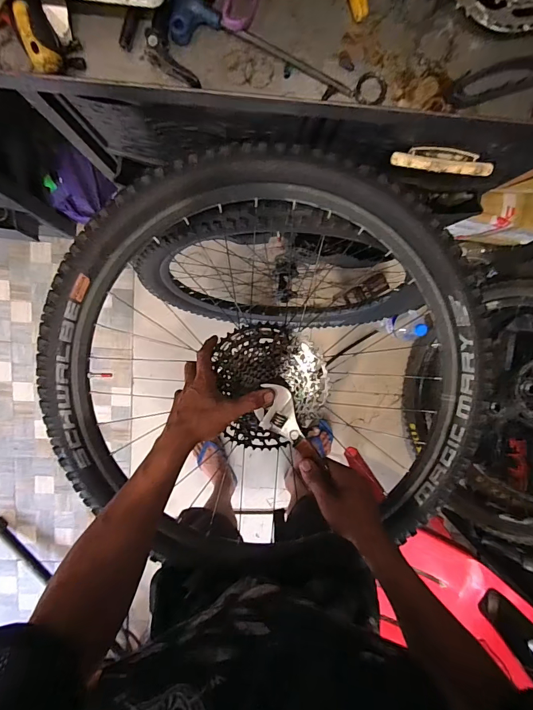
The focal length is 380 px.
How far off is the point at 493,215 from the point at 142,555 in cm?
94.2

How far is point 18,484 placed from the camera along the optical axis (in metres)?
1.303

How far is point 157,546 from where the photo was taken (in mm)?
615

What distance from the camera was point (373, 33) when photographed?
0.408 meters

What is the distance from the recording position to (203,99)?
1.353 ft

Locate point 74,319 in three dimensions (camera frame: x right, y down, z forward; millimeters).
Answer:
(-286, -51, 564)

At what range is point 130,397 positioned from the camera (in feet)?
4.257

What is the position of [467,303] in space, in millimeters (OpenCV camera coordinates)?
(297, -74, 563)

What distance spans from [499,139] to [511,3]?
0.141 m

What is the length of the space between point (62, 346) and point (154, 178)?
10.96 inches

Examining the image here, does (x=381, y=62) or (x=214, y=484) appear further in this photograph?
(x=214, y=484)

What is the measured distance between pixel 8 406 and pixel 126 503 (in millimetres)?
1120

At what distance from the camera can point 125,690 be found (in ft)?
0.861

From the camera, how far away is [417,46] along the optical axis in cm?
40.7

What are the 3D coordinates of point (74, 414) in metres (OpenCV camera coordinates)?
(-0.300, 0.096, 0.585)

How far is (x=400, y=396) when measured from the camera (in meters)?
1.320

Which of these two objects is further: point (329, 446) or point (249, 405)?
point (329, 446)

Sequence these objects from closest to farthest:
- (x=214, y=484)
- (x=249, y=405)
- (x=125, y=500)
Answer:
1. (x=125, y=500)
2. (x=249, y=405)
3. (x=214, y=484)

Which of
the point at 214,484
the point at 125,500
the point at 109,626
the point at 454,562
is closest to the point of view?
the point at 109,626

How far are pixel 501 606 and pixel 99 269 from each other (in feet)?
4.563

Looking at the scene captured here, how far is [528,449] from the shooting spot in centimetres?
121.1

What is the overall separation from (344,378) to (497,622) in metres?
0.855

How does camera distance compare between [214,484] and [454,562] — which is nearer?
[454,562]
